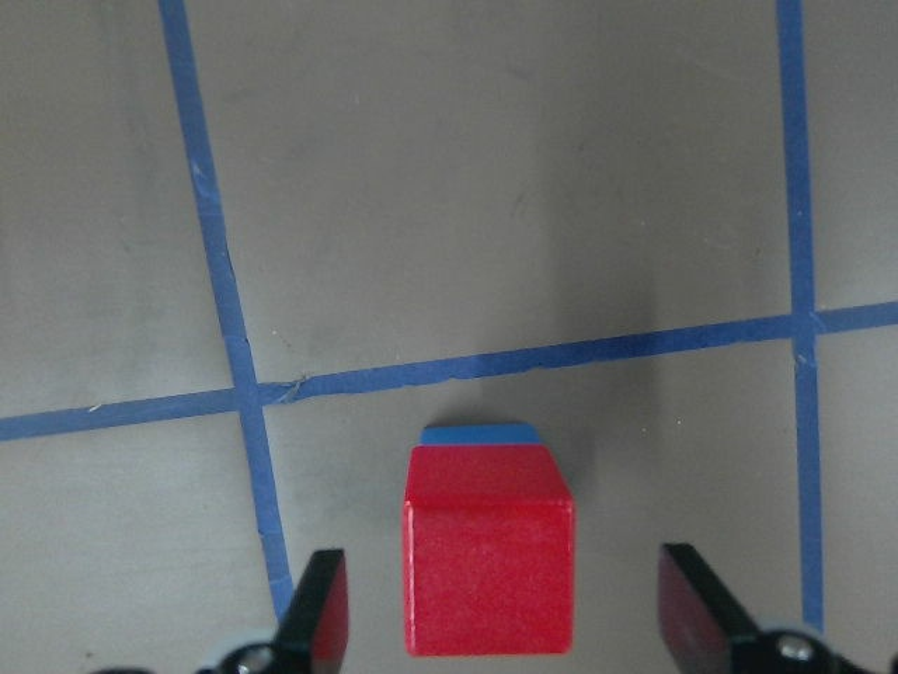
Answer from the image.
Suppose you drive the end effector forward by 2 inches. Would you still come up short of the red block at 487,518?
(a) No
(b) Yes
(a) No
